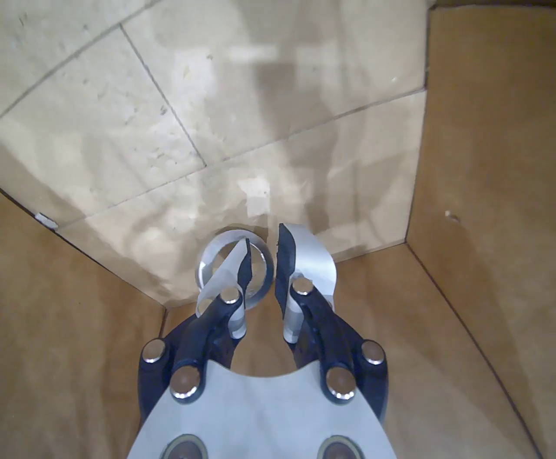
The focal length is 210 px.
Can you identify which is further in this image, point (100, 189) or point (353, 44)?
point (100, 189)

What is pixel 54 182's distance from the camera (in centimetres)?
10.6

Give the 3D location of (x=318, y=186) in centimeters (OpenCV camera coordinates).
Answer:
(2.6, -2.5, 12.7)

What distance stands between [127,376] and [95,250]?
9.1cm

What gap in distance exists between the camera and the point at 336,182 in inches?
5.00

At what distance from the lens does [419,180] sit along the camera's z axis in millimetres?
125

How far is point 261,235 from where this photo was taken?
14.9cm

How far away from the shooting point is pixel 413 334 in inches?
5.15

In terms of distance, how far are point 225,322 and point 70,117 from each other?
0.369ft

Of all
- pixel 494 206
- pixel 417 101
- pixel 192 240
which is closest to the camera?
pixel 494 206

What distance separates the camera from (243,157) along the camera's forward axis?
0.110 meters

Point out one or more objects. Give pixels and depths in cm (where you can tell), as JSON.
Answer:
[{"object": "box floor", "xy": [173, 108], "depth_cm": 9.1}, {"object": "silvery tape roll", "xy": [213, 256]}]

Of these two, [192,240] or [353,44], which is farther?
[192,240]

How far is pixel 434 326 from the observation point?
5.07 inches

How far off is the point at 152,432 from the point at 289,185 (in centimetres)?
11.3

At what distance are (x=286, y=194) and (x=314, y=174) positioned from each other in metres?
0.021

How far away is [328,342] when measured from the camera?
0.068 m

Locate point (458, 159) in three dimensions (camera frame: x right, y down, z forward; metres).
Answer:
(0.079, -0.030, 0.086)
